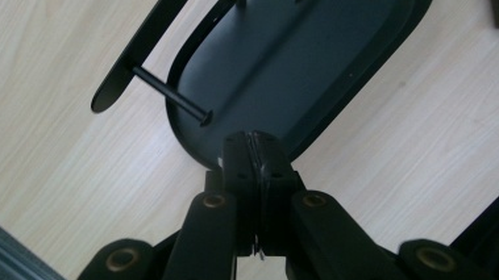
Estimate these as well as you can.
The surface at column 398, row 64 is 0 centimetres above the table.
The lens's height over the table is 30 centimetres.
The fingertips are 19 centimetres off the table.
